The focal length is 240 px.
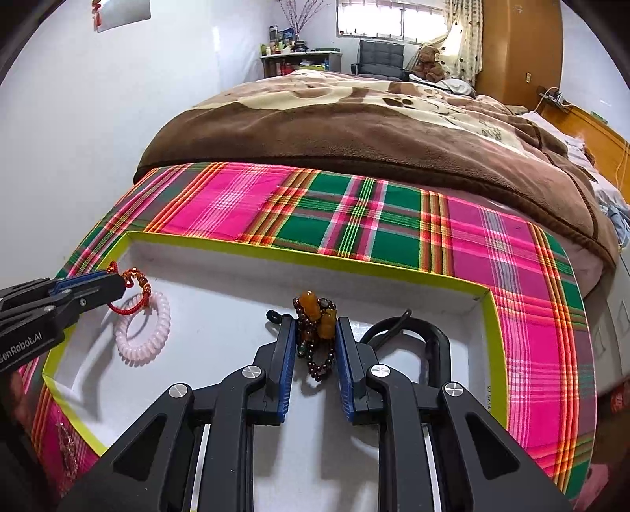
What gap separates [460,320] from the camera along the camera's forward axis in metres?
0.130

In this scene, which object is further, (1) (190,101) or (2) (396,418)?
(1) (190,101)

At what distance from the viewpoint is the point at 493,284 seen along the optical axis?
15.4 cm

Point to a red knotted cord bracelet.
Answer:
(134, 278)

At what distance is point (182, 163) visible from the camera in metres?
0.596

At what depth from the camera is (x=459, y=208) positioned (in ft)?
0.703

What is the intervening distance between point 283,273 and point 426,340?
0.310 ft

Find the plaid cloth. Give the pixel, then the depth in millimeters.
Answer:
[354, 221], 203 millimeters

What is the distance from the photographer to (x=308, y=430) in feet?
0.337

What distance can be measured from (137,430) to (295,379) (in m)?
0.090

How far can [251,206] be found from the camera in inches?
8.87

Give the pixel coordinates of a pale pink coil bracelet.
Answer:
[146,331]

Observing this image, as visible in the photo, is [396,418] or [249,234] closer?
[396,418]

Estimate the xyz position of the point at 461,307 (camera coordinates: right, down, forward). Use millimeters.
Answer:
(91, 26, 127)

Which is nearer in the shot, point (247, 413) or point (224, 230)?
point (247, 413)

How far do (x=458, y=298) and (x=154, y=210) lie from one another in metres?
0.311

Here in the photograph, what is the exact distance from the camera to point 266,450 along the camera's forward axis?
9.5cm

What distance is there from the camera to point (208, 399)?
6.4cm

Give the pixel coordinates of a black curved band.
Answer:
[429,339]

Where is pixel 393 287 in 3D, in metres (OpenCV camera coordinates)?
(0.046, 0.013, 0.134)

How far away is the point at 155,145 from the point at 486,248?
0.867m
